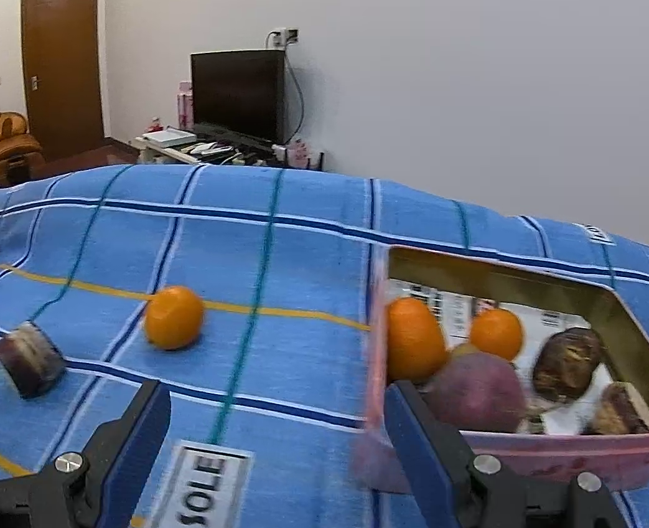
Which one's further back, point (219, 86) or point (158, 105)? point (158, 105)
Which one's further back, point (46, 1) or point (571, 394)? point (46, 1)
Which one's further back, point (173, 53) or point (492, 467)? point (173, 53)
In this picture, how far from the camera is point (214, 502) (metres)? 0.13 m
